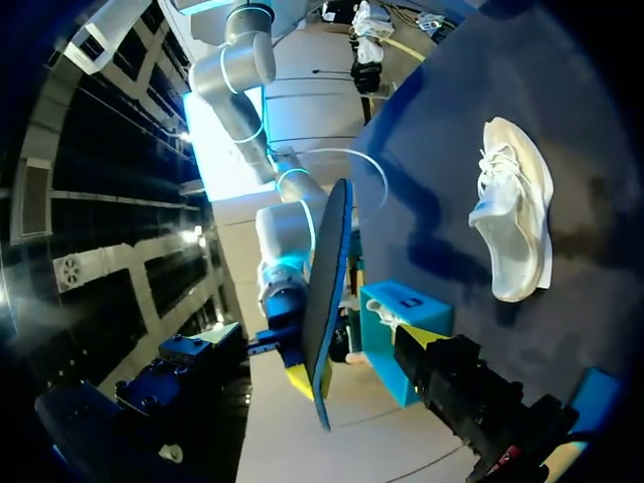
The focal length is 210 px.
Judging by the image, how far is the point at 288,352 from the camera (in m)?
0.232

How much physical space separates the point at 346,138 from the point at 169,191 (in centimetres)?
422.0

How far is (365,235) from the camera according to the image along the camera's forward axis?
1015 mm

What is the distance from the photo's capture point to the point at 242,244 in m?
2.309

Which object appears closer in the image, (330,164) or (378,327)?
(378,327)

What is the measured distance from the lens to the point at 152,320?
10.057ft

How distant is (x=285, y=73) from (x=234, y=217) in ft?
5.759

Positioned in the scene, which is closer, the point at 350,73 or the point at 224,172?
the point at 224,172

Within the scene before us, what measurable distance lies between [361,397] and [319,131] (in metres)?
2.917

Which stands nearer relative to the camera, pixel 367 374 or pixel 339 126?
pixel 339 126

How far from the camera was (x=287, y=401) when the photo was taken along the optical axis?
1898mm

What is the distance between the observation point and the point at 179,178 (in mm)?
4300

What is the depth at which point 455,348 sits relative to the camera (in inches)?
2.71

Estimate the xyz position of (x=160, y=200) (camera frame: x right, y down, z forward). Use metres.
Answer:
(-3.510, -1.016, 3.651)

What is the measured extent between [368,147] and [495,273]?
72.7cm

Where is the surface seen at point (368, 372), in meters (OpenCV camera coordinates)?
(0.603, 1.552, 2.248)

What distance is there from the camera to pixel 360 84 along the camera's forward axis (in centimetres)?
184.2
